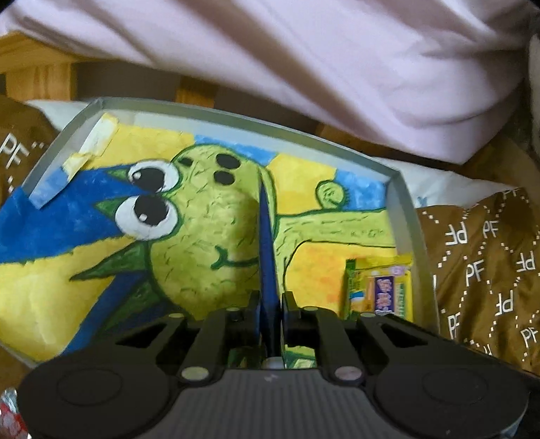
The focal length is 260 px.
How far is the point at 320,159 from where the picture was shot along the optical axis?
273 mm

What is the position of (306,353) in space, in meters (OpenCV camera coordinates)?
(0.025, 0.092, 0.161)

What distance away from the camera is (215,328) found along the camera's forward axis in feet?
0.269

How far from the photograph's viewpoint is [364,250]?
0.227 meters

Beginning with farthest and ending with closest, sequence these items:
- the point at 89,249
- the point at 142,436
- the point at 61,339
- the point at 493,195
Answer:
the point at 493,195, the point at 89,249, the point at 61,339, the point at 142,436

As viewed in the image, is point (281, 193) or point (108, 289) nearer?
point (108, 289)

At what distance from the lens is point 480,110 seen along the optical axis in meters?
0.298

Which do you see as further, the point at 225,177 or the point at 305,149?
the point at 305,149

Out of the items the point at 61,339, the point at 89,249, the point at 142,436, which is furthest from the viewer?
the point at 89,249

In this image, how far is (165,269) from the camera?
17.2 centimetres

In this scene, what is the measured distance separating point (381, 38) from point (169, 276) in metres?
0.344

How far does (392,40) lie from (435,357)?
34.8 cm

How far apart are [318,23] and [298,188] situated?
7.10 inches

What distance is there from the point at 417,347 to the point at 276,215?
173 millimetres

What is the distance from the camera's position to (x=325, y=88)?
237 mm

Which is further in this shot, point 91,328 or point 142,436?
point 91,328

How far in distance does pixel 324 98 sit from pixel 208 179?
0.147m

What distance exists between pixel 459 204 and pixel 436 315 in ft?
0.611

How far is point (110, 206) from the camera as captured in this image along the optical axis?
0.188m

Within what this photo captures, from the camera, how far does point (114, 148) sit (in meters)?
0.222

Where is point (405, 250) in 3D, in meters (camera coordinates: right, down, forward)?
(0.130, 0.029, 0.225)

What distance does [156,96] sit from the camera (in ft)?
0.857

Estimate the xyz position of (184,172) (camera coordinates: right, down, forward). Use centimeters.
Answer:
(-7.7, -4.4, 22.7)
